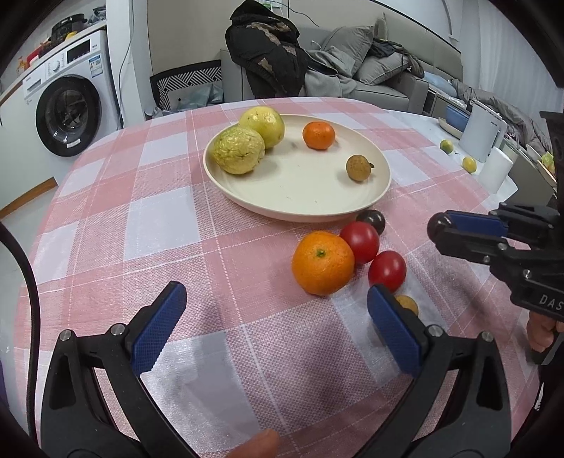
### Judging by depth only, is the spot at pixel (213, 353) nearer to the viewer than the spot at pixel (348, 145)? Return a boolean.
true

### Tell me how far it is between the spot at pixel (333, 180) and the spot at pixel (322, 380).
18.5 cm

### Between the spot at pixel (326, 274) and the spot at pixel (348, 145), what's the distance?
20.2 cm

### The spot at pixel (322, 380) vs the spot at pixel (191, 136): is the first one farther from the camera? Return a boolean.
false

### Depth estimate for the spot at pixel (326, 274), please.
12.2 cm

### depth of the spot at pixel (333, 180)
22.1 cm

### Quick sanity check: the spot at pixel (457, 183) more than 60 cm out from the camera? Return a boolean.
false

